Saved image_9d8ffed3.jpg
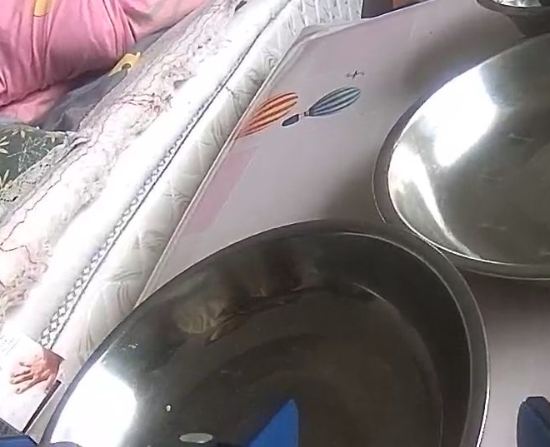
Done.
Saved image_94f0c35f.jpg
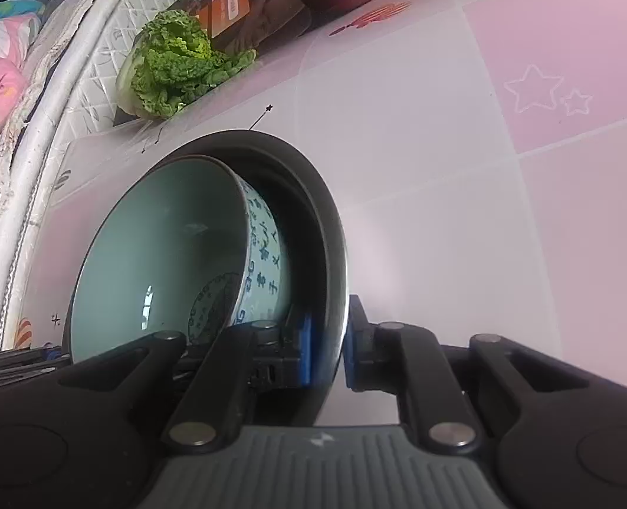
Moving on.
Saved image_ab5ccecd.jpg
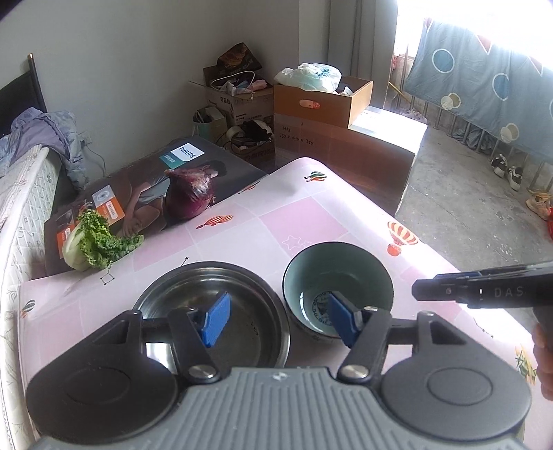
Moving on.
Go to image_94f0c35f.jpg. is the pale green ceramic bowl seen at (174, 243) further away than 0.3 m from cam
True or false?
false
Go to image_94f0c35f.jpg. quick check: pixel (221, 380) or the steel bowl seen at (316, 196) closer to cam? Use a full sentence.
Of the two, pixel (221, 380) and the steel bowl seen at (316, 196), the one nearest the camera is pixel (221, 380).
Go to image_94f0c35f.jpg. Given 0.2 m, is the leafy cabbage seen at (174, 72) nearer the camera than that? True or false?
false
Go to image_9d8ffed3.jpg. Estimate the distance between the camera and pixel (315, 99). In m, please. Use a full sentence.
Looking through the camera, pixel (315, 99) is about 0.503 m away.
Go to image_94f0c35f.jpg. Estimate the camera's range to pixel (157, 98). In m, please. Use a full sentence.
The distance from the camera to pixel (157, 98) comes out to 0.379 m.
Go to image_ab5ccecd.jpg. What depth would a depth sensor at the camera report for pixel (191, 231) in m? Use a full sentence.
The camera sees pixel (191, 231) at a depth of 0.379 m.
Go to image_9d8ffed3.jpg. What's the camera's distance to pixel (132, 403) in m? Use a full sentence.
The camera sees pixel (132, 403) at a depth of 0.284 m.
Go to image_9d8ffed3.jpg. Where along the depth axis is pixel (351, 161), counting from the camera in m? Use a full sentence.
The distance from the camera to pixel (351, 161) comes out to 0.389 m.
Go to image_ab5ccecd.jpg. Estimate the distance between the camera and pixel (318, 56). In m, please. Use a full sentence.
The distance from the camera to pixel (318, 56) is 1.090 m.
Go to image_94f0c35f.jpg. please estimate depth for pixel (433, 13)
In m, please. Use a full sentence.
The camera depth at pixel (433, 13) is 0.209 m.
